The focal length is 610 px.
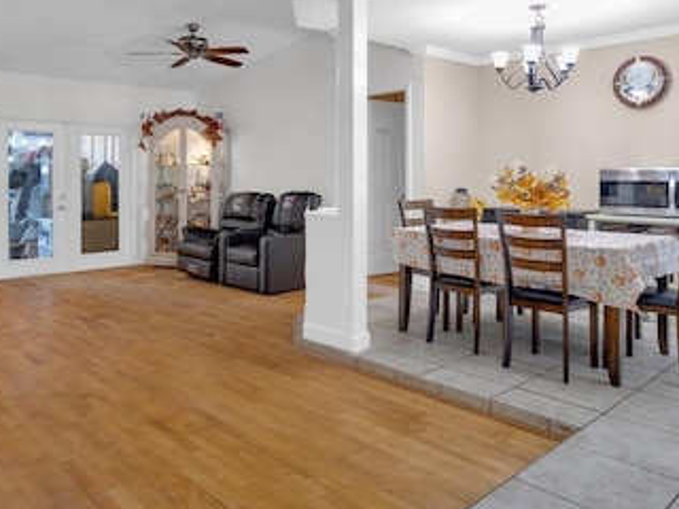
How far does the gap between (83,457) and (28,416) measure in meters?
0.62

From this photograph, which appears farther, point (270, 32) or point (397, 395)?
point (270, 32)

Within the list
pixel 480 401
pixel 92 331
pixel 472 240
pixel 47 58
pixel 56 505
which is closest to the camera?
pixel 56 505

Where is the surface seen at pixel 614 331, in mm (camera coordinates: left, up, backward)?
(-1458, -390, -3469)

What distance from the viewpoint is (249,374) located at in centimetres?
381

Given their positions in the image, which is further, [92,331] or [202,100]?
[202,100]

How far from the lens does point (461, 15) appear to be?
4.75m

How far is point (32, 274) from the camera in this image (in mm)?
7058

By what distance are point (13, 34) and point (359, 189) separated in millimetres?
4088

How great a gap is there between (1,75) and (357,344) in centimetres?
540

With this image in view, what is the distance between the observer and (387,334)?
14.7ft

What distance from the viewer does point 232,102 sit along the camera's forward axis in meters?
8.03

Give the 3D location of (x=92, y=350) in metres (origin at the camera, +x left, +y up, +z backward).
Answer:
(1.74, -0.66, -4.22)

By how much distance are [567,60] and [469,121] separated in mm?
2210

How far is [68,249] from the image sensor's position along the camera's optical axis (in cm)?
738

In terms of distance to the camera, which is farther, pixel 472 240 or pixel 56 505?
pixel 472 240

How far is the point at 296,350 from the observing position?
431 cm

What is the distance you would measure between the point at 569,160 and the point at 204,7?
3781 millimetres

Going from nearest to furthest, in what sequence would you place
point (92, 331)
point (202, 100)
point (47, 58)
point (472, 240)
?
1. point (472, 240)
2. point (92, 331)
3. point (47, 58)
4. point (202, 100)

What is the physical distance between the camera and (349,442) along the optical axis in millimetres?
2925

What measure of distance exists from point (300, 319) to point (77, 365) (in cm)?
173

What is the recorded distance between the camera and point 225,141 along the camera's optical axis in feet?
26.5

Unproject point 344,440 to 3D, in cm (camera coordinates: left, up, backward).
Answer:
(-1, -84, -295)
